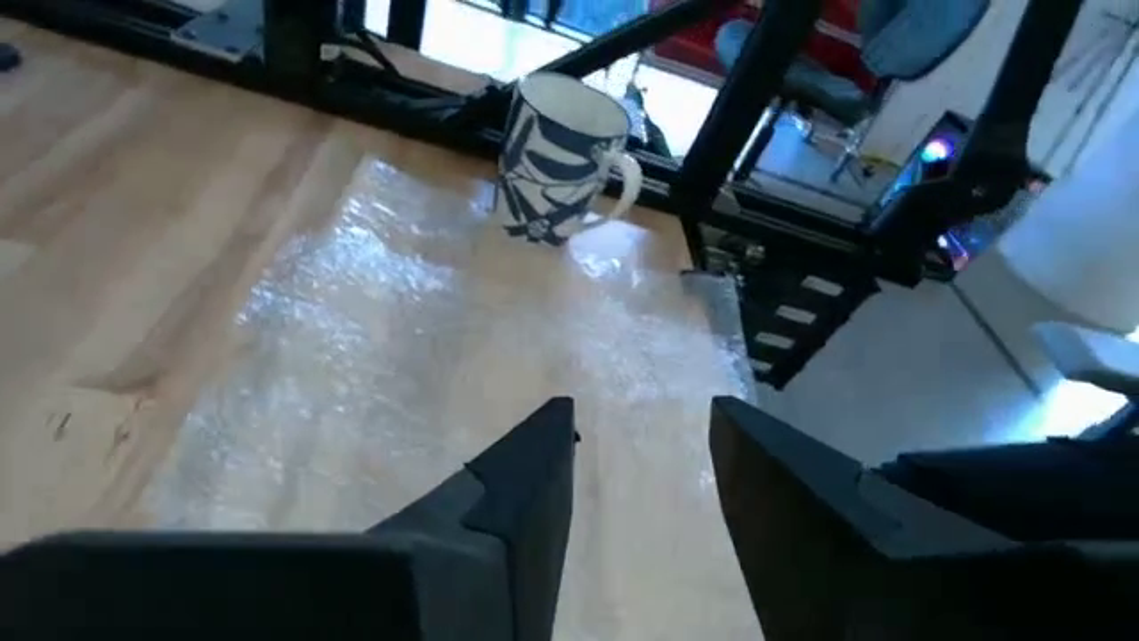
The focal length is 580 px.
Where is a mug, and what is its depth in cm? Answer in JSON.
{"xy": [561, 162], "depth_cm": 37.4}
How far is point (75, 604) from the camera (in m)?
0.039
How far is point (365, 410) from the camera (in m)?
0.291
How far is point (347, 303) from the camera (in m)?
0.337
